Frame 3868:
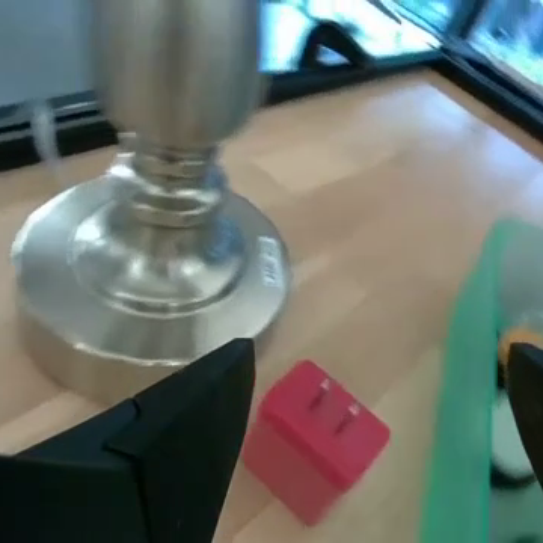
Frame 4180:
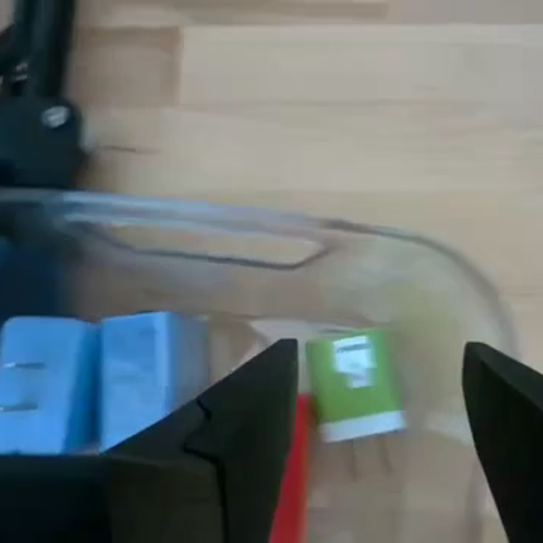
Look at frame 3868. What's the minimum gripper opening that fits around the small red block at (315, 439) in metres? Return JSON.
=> {"result_m": 0.04}
